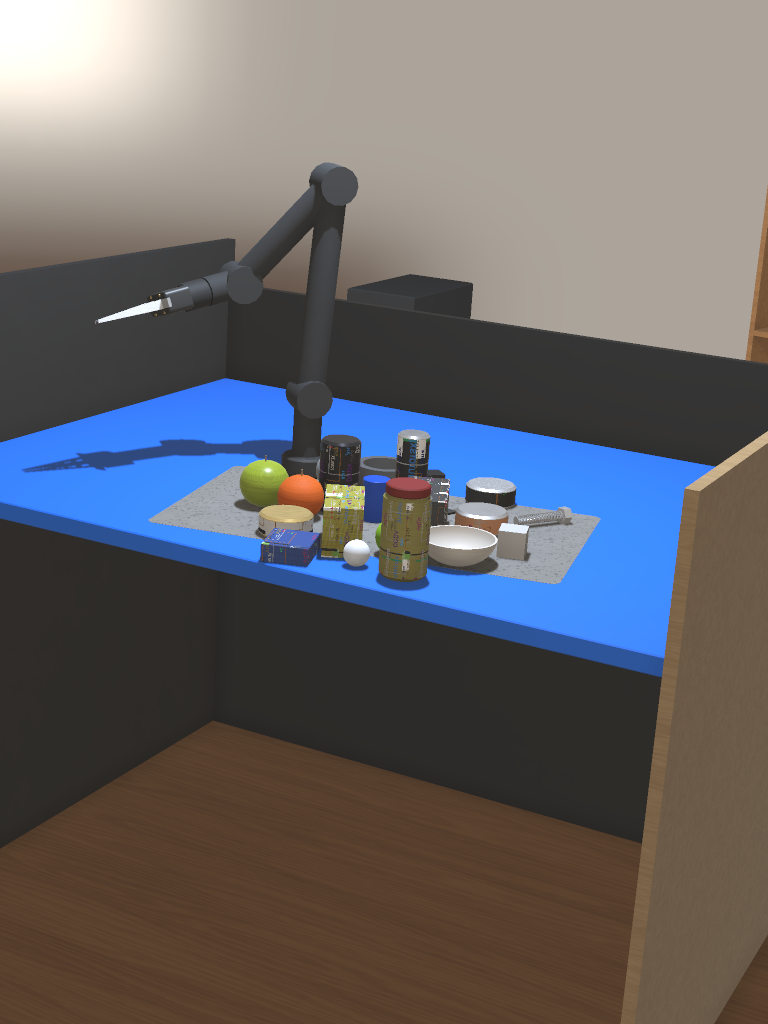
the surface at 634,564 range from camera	2.55 m
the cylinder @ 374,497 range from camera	2.66 m
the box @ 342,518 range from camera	2.47 m
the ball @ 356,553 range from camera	2.43 m
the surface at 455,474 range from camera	2.99 m
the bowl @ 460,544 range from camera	2.55 m
